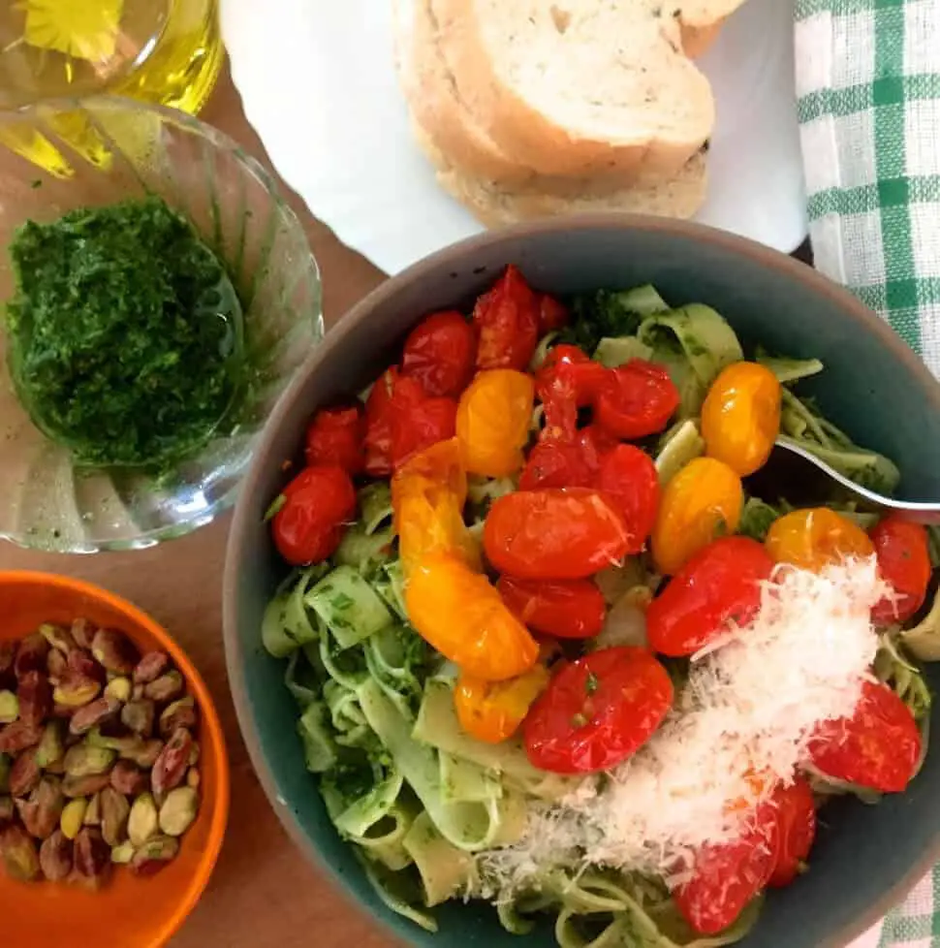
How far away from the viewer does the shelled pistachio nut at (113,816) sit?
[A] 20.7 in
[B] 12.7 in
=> A
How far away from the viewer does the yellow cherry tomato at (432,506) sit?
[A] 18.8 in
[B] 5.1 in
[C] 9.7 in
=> A
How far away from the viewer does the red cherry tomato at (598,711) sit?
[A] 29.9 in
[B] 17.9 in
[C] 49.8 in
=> B
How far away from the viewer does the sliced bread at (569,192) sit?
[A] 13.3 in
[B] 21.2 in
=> B
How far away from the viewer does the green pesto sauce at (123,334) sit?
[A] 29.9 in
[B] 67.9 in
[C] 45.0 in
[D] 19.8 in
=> D
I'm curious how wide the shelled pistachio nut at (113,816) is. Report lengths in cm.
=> 0.9 cm
